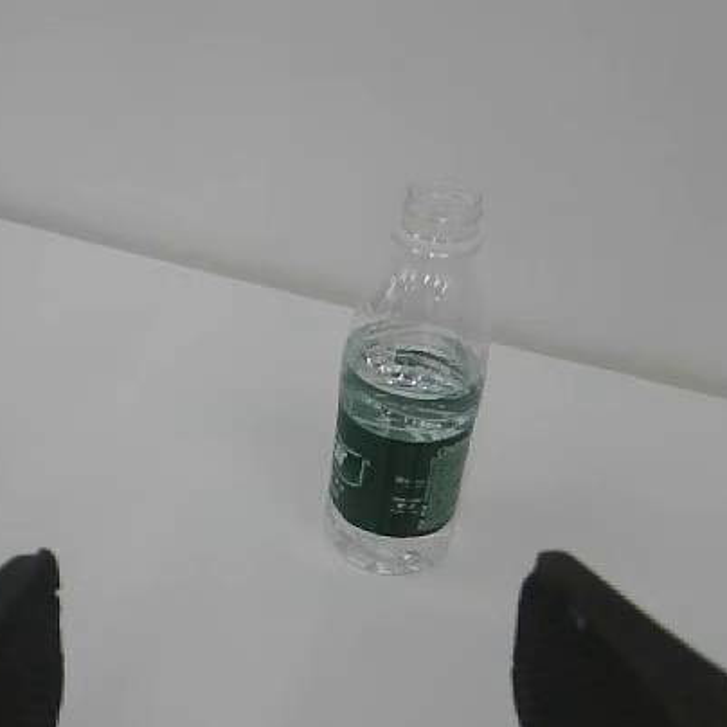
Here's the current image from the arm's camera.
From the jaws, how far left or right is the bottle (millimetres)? Right by 56 mm.
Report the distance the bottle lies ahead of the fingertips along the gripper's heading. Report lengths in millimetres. 224 mm.
